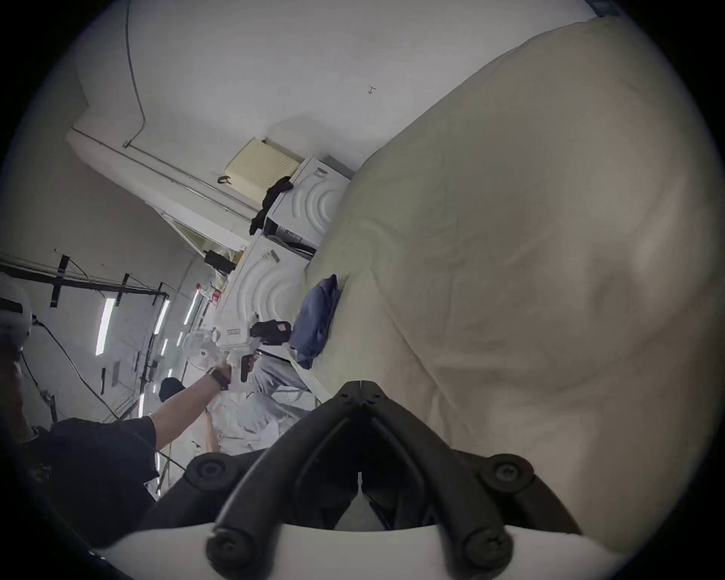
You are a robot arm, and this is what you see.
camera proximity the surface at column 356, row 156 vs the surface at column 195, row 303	The surface at column 356, row 156.
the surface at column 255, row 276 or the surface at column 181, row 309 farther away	The surface at column 181, row 309.
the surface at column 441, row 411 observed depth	0.160 m.
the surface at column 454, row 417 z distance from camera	0.147 m.
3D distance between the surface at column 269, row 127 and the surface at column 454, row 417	1.809 m.
